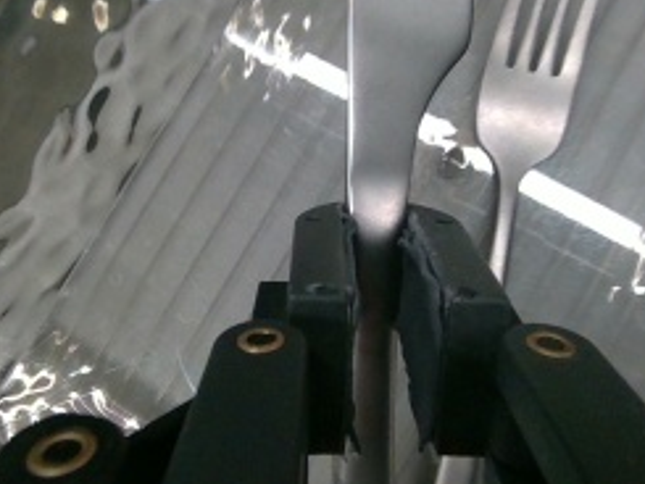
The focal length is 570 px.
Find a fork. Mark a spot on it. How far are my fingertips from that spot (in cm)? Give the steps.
Where the fingertips would meet: at (360, 252), depth: about 11.2 cm
Fork: at (530, 74), depth: about 14.7 cm
Forward = object depth - fingertip depth = 14.7 - 11.2 = 3.5 cm
Right of the fingertips: about 4.7 cm
Down from the fingertips: about -4.3 cm
Total distance = sqrt(forward^2 + right^2 + down^2) = sqrt(3.5^2 + 4.7^2 + (-4.3)^2) = 7.3 cm
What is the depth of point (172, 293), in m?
0.154
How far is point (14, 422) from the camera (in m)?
0.154
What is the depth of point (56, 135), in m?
0.123
